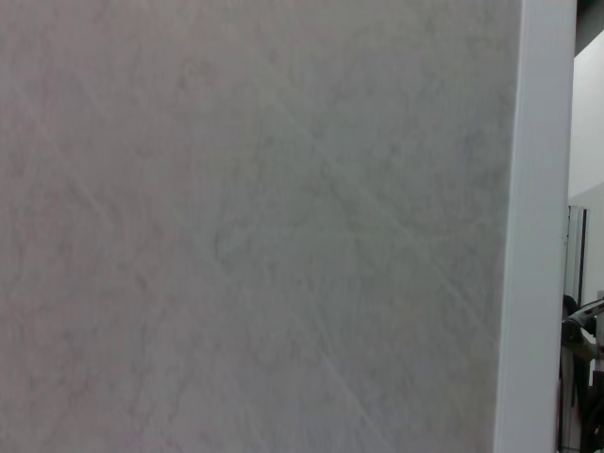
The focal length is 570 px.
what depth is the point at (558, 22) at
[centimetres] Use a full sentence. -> In camera coordinates, the point at (558, 22) has a depth of 63.2 cm.
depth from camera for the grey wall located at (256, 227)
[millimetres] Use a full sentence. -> The grey wall located at (256, 227) has a depth from the camera of 614 mm.
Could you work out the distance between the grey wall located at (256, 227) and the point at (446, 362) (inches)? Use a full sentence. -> The Euclidean distance from the grey wall located at (256, 227) to the point at (446, 362) measures 9.6 in.
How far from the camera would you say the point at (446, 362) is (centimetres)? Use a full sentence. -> The range from the camera to the point at (446, 362) is 59.4 cm.
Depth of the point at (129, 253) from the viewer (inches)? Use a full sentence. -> The camera sees the point at (129, 253) at a depth of 24.0 in.
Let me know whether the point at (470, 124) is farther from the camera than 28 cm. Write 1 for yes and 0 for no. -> 1
